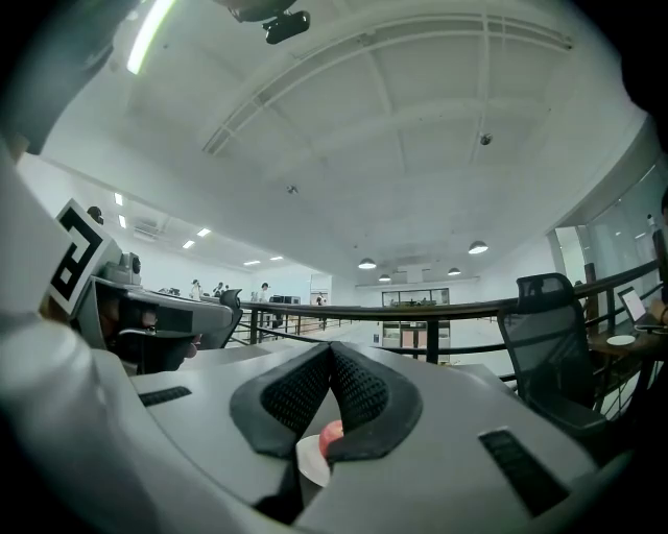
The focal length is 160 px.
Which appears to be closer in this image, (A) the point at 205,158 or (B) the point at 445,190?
(A) the point at 205,158

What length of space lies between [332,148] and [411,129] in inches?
54.90

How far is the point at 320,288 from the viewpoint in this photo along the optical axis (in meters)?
5.47

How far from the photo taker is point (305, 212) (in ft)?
13.42

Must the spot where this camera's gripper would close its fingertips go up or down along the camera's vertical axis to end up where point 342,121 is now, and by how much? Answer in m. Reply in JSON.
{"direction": "up", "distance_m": 2.274}

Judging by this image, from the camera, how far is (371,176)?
3049 millimetres

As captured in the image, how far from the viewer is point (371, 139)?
223.9 cm

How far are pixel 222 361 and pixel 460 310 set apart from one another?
111.8cm

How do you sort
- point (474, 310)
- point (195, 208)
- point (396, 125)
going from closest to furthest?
point (474, 310)
point (396, 125)
point (195, 208)

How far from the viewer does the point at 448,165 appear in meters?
2.44

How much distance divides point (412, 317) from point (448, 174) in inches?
139.55

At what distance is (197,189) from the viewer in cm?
211.1

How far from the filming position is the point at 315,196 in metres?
3.67

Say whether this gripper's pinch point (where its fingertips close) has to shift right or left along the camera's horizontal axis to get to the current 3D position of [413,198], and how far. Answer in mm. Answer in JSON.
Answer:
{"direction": "right", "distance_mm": 2018}

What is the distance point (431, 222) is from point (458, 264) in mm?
2294

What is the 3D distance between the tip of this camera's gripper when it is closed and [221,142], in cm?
325.1

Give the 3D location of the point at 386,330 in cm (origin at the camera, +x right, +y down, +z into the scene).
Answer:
(257.3, 312.9, 691.7)

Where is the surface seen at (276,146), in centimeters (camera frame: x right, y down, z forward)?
(-99.8, -209.3, 233.8)

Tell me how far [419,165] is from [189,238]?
743.2cm

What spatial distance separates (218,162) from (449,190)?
491.1 centimetres

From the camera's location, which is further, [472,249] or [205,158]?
[472,249]

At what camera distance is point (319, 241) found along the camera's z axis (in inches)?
186.83

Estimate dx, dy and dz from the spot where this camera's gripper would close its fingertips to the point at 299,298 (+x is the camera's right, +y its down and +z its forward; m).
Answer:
(-1.065, 1.072, 4.859)

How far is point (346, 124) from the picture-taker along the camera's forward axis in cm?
200.3

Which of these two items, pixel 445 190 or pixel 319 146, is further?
pixel 445 190

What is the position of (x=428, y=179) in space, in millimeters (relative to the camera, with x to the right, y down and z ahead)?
(2100, -1840, 2894)

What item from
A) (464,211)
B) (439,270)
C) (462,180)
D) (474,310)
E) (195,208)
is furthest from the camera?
(439,270)
